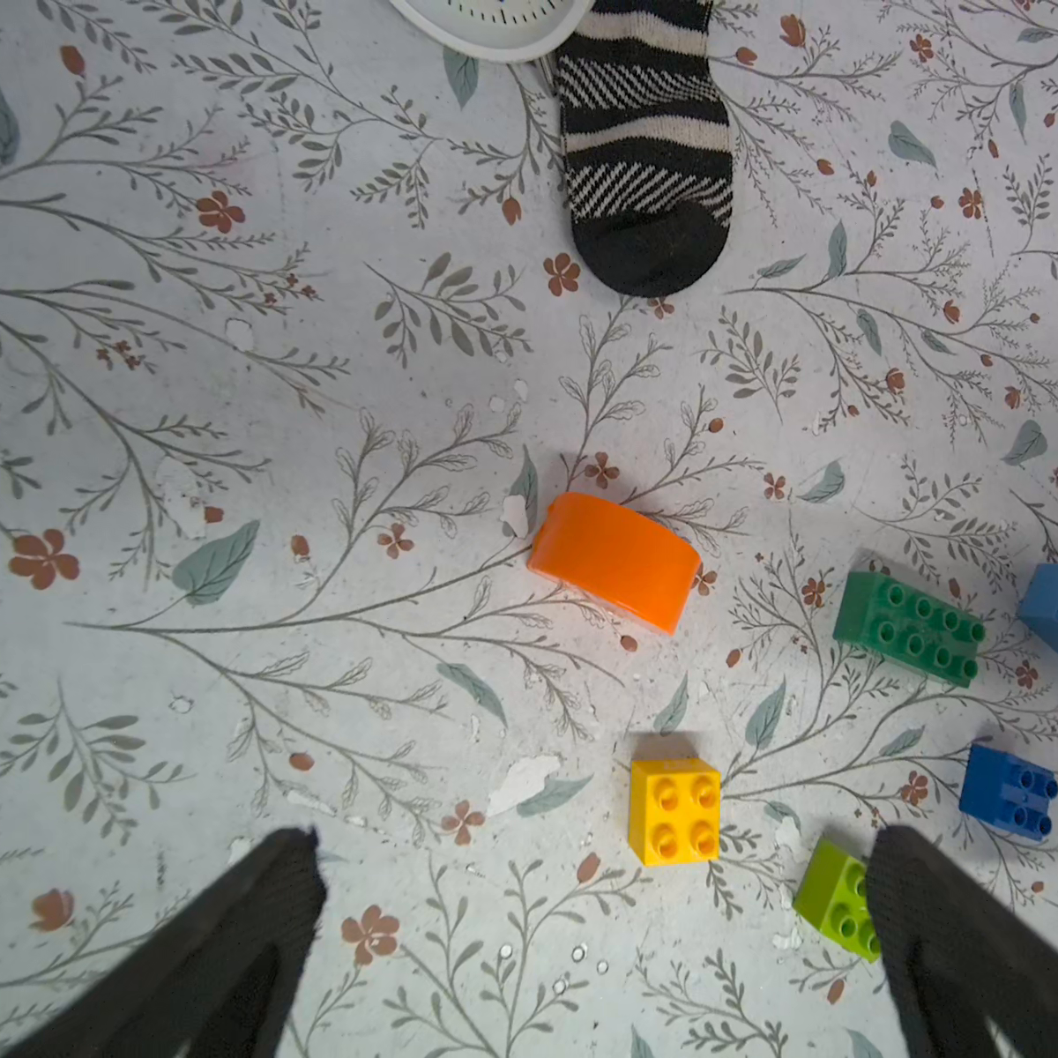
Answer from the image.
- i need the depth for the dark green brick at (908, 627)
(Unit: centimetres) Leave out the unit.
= 26.4
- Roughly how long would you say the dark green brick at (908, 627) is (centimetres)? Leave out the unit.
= 7.0
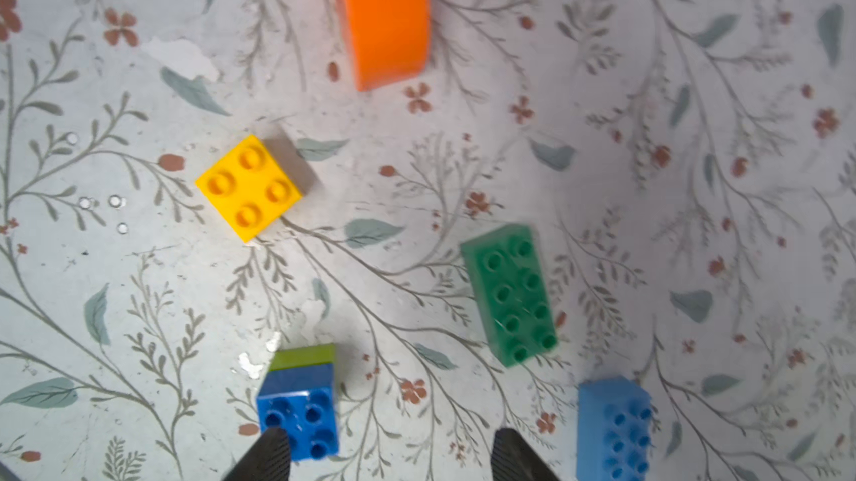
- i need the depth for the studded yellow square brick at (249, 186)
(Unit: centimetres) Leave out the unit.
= 14.6
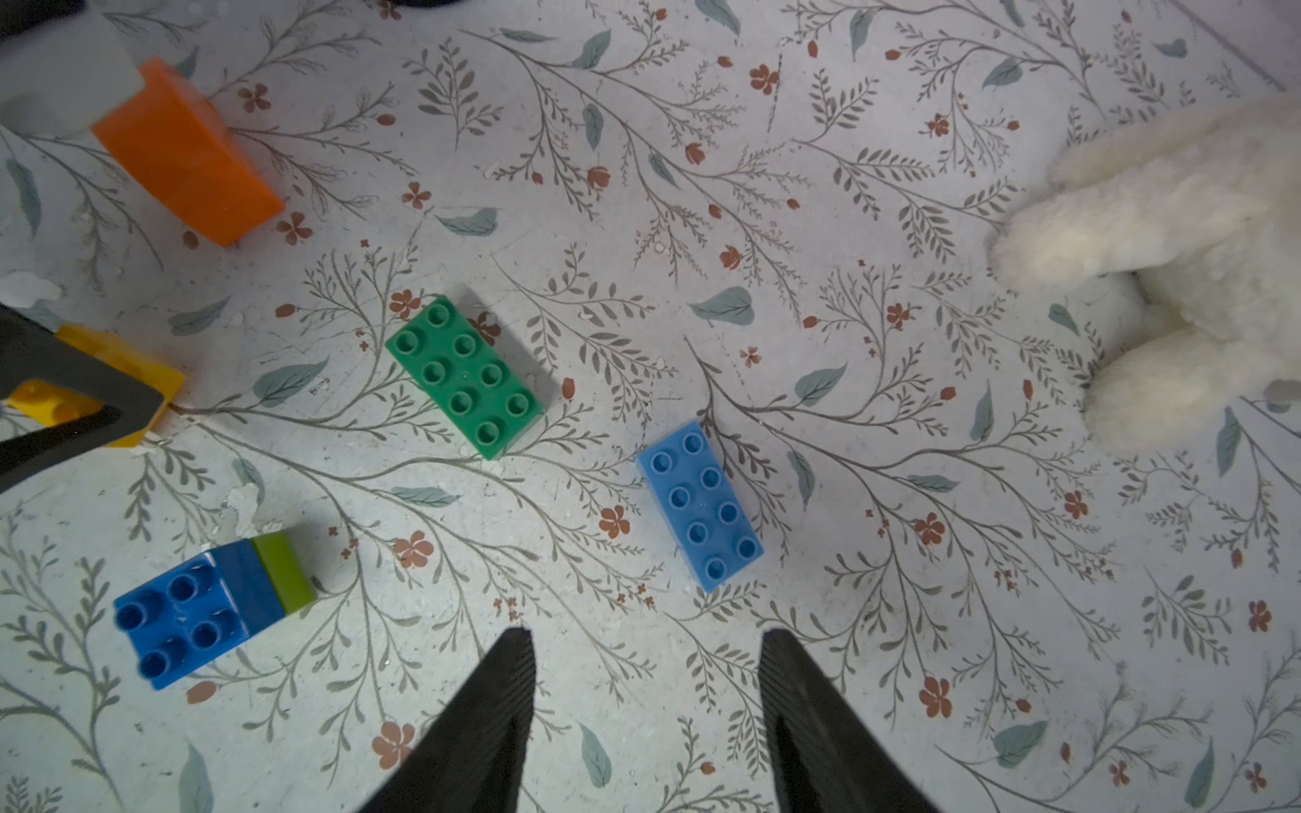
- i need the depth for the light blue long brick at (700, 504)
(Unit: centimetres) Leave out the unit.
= 20.2
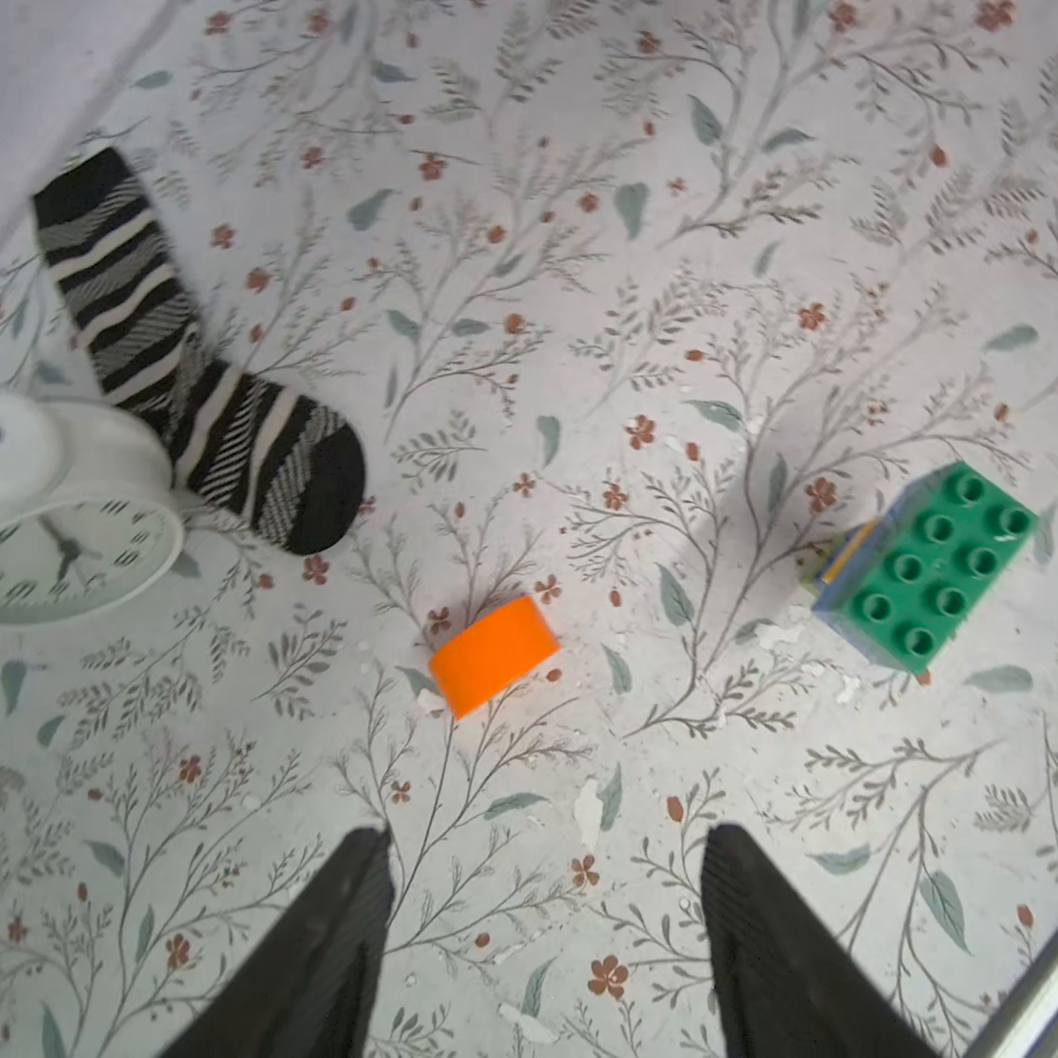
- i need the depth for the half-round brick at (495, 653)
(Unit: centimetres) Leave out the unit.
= 28.6
